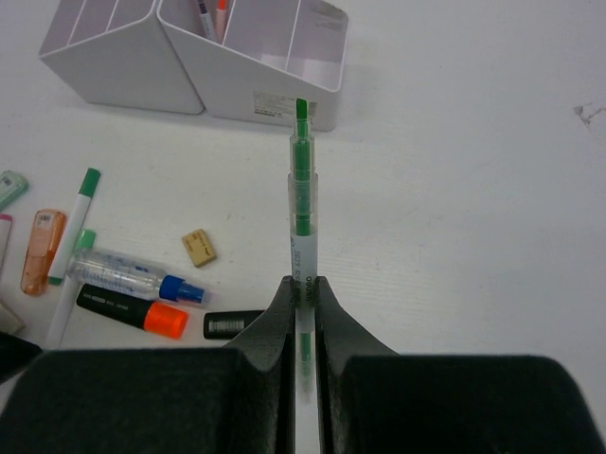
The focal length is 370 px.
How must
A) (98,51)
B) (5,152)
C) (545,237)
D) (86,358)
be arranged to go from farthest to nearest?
(5,152) → (545,237) → (98,51) → (86,358)

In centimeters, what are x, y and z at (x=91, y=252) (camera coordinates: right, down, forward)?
(-20.5, 1.8, 34.5)

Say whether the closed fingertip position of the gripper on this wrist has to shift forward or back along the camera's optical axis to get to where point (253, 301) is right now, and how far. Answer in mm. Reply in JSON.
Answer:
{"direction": "forward", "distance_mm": 206}

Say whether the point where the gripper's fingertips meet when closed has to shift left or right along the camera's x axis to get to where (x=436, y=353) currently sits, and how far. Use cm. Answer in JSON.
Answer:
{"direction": "right", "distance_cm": 11.7}

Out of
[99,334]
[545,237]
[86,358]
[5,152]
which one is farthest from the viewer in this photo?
[5,152]

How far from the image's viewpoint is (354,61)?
1.407 ft

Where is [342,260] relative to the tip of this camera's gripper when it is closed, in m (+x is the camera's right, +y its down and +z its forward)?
(0.032, 0.009, 0.216)

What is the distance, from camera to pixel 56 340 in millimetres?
342

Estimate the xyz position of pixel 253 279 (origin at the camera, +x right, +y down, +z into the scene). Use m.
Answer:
(-0.055, 0.045, 0.361)

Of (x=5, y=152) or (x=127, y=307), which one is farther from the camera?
(x=5, y=152)

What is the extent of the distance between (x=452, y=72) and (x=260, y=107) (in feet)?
0.741

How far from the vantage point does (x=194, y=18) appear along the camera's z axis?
1.022 feet

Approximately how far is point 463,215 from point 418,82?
162 mm

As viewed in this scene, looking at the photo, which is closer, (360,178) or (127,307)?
(127,307)

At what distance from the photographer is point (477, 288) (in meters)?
0.357

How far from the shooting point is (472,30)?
1.444ft

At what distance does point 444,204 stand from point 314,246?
287mm

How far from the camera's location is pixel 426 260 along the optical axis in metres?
0.365

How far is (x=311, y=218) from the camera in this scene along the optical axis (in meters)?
0.125

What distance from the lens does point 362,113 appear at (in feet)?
1.345

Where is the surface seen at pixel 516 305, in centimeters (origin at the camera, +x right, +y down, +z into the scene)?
(19.7, 6.9, 35.3)

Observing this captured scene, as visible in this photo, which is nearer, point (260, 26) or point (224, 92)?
point (260, 26)

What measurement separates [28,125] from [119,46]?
0.183 metres

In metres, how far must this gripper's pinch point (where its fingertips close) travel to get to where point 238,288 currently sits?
0.223

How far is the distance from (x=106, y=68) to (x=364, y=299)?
0.326m

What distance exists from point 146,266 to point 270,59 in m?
0.237

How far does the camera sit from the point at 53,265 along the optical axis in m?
0.356
